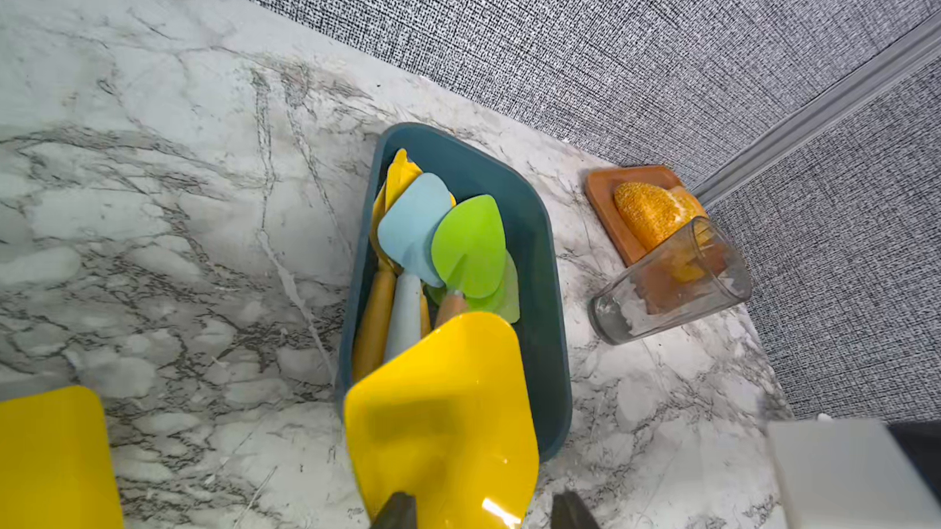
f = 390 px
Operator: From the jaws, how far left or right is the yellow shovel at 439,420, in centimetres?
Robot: Left by 1.2 centimetres.
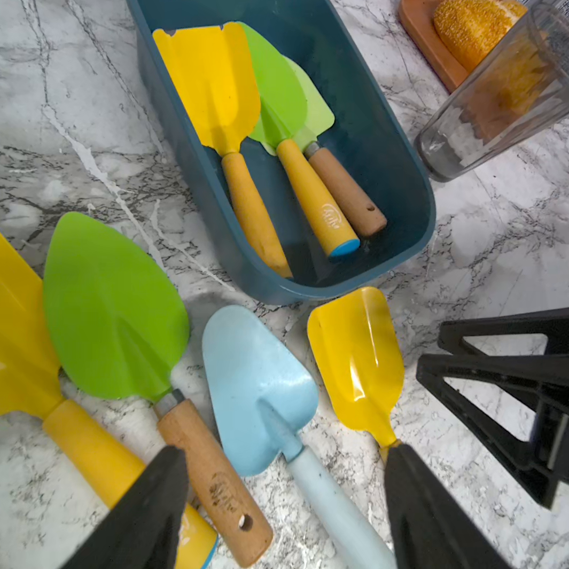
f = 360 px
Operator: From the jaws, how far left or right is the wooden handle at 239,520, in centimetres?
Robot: Left by 2.0 centimetres.
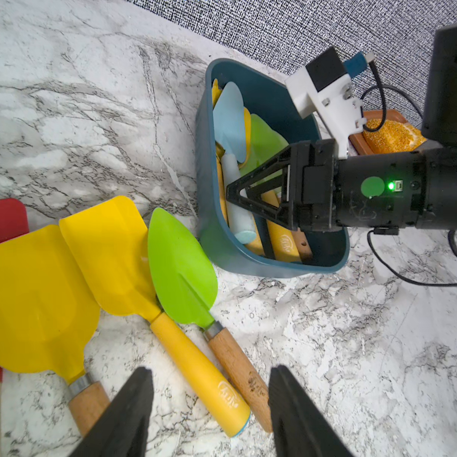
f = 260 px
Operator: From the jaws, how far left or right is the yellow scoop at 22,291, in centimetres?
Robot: Left by 12.3 centimetres.
